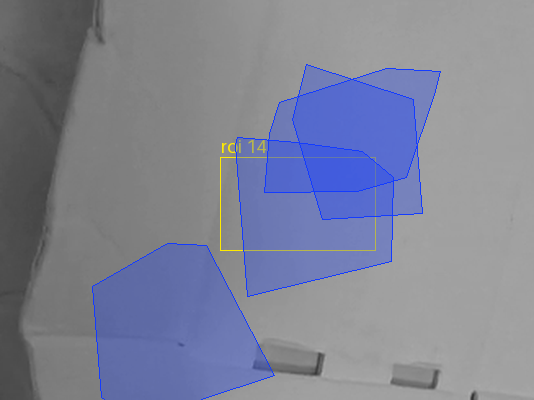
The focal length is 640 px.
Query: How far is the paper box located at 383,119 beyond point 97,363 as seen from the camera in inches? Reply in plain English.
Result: 1.9 inches, approximately.
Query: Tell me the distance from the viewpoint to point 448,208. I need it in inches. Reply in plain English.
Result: About 6.2 inches.
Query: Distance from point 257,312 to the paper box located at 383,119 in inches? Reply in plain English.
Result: It comes to 1.9 inches.
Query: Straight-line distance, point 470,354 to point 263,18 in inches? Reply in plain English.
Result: It's about 4.1 inches.
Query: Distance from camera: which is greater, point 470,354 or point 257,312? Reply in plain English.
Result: Point 470,354, it's more distant.
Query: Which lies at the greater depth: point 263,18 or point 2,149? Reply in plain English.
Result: Point 263,18 is deeper.
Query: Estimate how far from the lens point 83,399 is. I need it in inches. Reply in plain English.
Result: Maybe 3.2 inches.
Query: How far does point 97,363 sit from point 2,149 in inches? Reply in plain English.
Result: They're about 1.3 inches apart.
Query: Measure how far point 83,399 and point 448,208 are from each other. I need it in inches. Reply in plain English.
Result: It comes to 4.1 inches.
